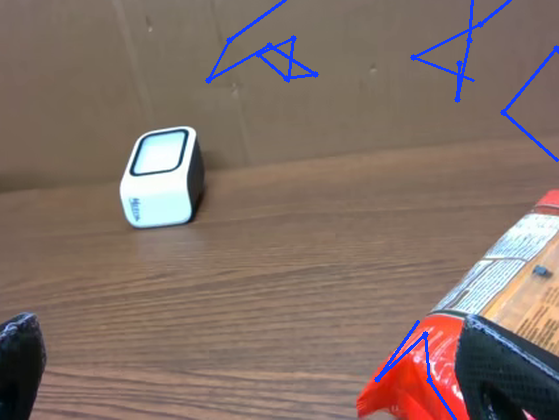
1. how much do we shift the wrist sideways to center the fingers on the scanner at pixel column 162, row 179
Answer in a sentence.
The left/right displacement of the scanner at pixel column 162, row 179 relative to the tool tip is 0.107 m left.
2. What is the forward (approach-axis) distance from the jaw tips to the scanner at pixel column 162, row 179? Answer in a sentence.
In the pointing direction, the distance still to close between the jaws and the scanner at pixel column 162, row 179 is 0.403 m.
